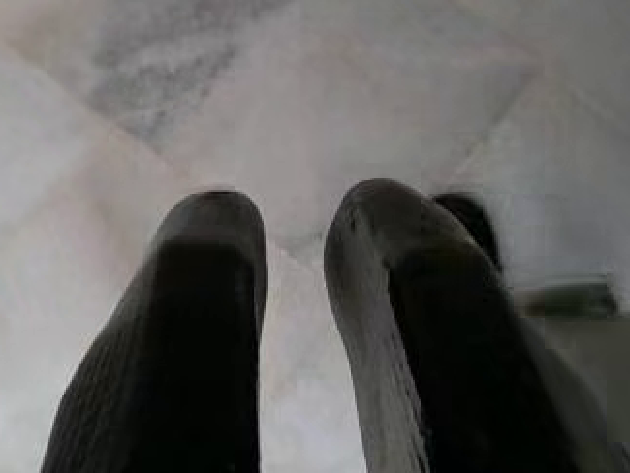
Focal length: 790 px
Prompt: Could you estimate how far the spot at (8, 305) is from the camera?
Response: 69.3 cm.

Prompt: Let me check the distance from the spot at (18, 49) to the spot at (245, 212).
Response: 65.6 cm.

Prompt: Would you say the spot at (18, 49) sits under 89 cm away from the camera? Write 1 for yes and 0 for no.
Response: 1

